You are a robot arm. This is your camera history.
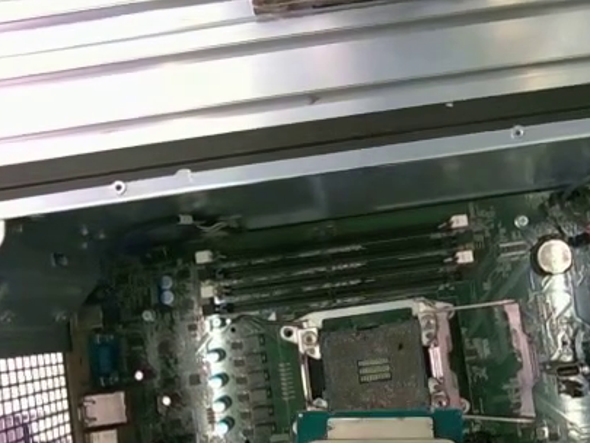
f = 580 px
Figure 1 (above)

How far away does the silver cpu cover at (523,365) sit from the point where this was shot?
The depth is 322 millimeters.
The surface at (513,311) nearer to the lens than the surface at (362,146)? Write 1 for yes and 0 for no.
0
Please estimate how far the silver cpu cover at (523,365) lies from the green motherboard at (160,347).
214 millimeters or so.
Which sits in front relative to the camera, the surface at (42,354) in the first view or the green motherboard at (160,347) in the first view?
That's the surface at (42,354) in the first view.
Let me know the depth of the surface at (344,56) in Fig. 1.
387 millimeters.
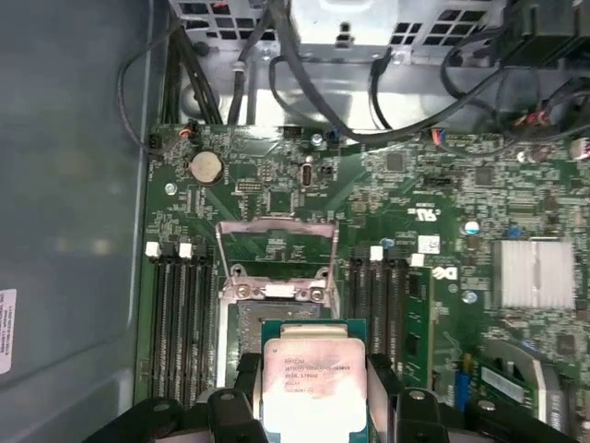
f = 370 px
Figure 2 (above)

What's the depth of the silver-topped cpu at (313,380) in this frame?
The camera is 152 millimeters from the silver-topped cpu at (313,380).
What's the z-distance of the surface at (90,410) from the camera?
Estimated at 189 millimeters.
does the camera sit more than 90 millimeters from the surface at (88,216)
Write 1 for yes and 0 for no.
1
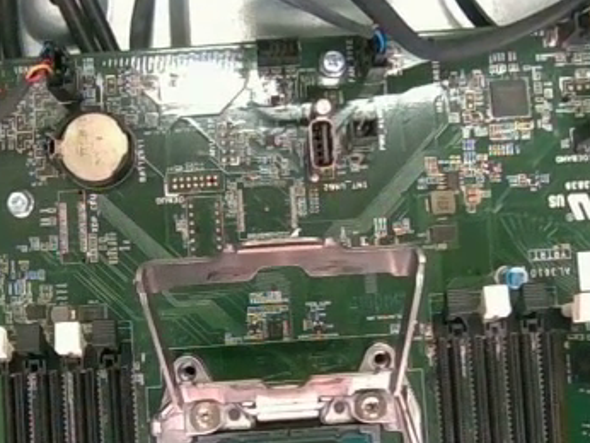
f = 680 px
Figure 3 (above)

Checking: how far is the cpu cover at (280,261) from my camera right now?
Its depth is about 192 millimeters.
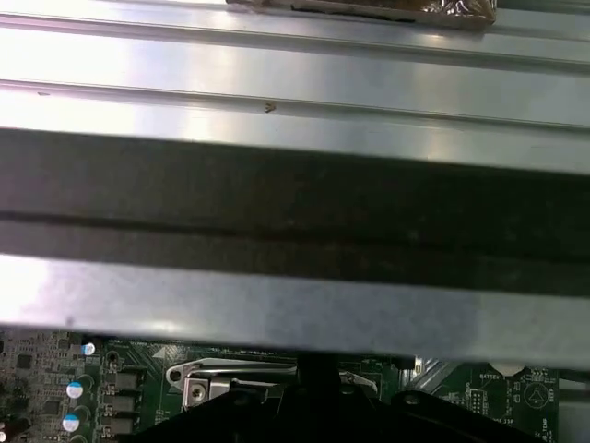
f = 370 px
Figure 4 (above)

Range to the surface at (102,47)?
It's 208 millimeters away.
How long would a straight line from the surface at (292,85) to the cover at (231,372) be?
It's about 159 millimeters.
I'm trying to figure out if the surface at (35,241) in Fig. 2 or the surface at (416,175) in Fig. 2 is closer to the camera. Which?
It looks like the surface at (35,241) in Fig. 2 is nearer.
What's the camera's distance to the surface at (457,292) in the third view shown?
195 millimeters from the camera.
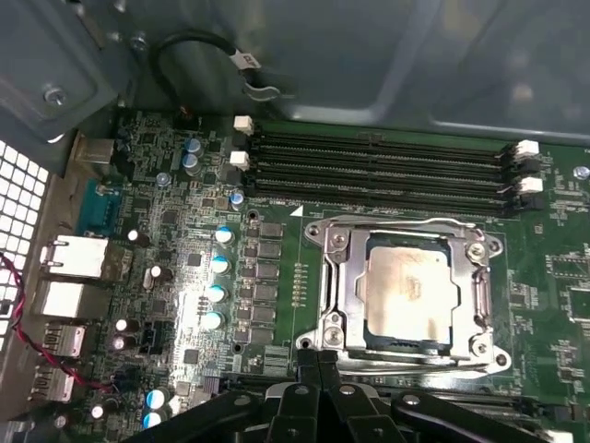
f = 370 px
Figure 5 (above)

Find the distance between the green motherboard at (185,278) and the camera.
Somewhere near 181 millimeters.
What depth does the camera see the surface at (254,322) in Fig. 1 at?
Its depth is about 342 millimeters.
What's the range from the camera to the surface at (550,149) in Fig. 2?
It's 238 millimeters away.
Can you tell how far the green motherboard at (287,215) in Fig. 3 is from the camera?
Depth: 199 millimeters.
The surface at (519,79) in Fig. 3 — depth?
Estimated at 207 millimeters.
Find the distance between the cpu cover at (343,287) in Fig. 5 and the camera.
Somewhere near 176 millimeters.
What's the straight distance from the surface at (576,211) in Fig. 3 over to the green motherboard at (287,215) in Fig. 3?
Estimated: 85 millimeters.
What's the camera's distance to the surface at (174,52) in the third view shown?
Somewhere near 205 millimeters.
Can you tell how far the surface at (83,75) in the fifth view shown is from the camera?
Depth: 135 millimeters.
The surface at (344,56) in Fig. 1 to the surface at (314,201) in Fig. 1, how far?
That's roughly 129 millimeters.
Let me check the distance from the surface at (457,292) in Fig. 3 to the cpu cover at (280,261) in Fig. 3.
Straight line: 52 millimeters.
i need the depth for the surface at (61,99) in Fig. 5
132 millimeters from the camera.
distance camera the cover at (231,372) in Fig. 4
The depth is 176 millimeters.
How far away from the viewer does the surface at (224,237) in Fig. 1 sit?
About 350 millimeters.
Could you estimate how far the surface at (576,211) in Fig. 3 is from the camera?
The surface at (576,211) in Fig. 3 sits about 202 millimeters away.
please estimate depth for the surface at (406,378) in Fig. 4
It's about 180 millimeters away.
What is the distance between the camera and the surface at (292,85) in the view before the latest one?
The camera is 211 millimeters from the surface at (292,85) in the view before the latest one.
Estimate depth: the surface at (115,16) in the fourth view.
That's 207 millimeters.
